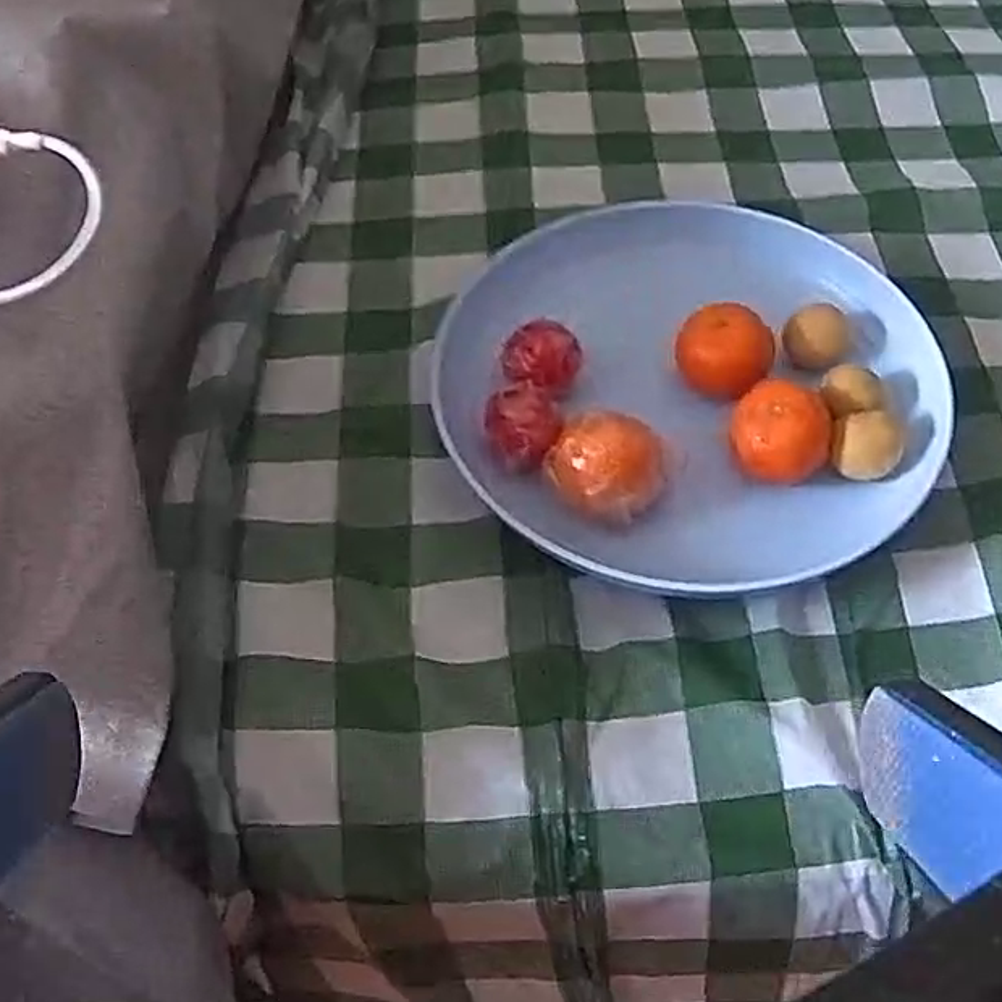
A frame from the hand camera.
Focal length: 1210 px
Tell me how wide the orange fruit at pixel column 776, row 430 is. In cm, please.

approximately 3.7 cm

Can you estimate how far the orange fruit at pixel column 776, row 430 is from the small round golden-brown fruit at pixel column 813, row 335? In cm, please.

approximately 6.1 cm

